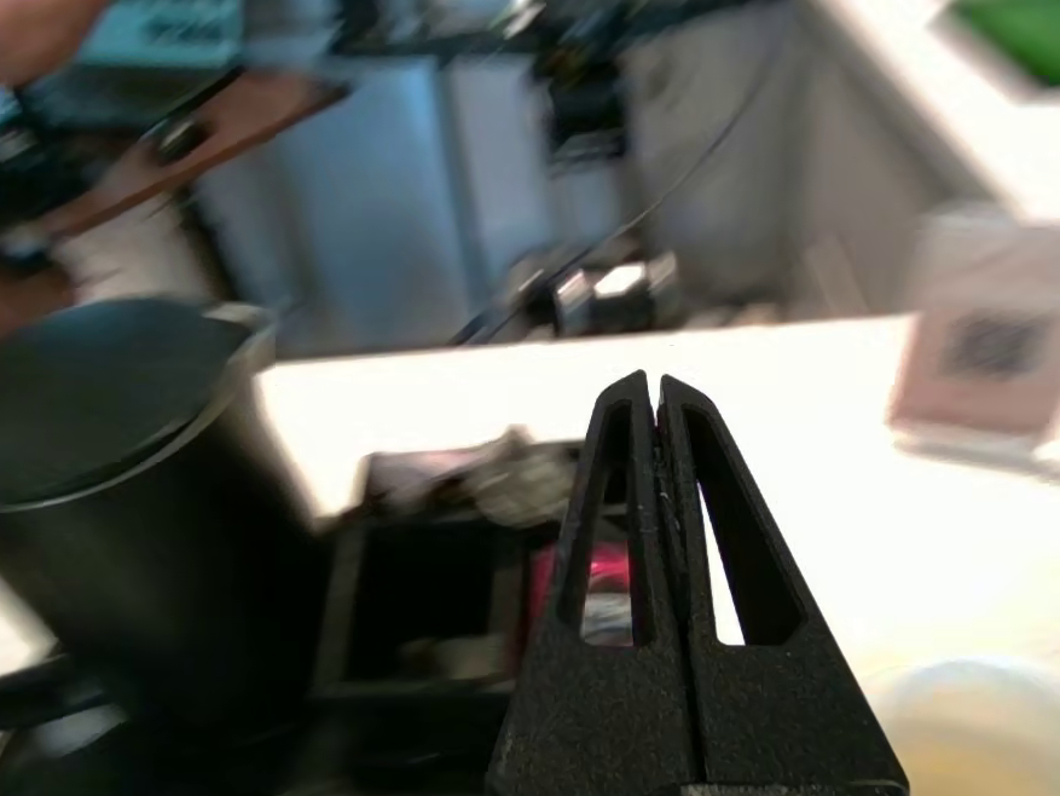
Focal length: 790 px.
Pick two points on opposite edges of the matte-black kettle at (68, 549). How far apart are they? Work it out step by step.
Real span ≈ 18.8 cm
Edge pixels: (68, 311), (68, 713)
Apparent span = 713 − 311 = 402 px
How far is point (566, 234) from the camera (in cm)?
160.2
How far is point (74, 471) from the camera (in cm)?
28.2
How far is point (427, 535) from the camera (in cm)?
38.3
